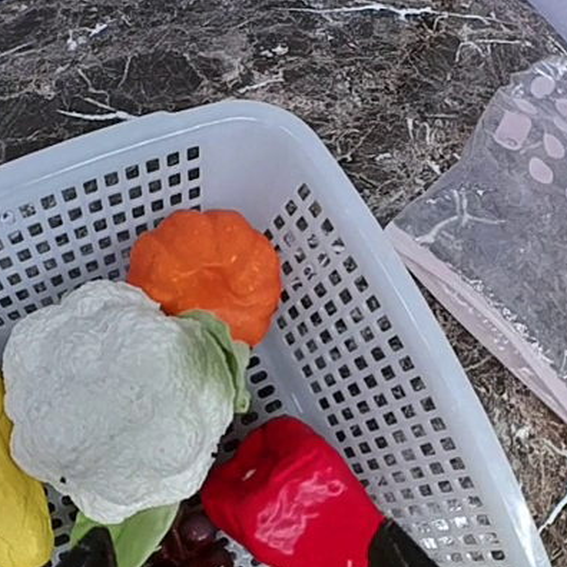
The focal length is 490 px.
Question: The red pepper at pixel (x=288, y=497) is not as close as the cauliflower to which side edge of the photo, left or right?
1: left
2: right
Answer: 1

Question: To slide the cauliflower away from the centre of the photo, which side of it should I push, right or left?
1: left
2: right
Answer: 2

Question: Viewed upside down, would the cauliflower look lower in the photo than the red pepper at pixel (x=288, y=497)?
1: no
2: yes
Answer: 2

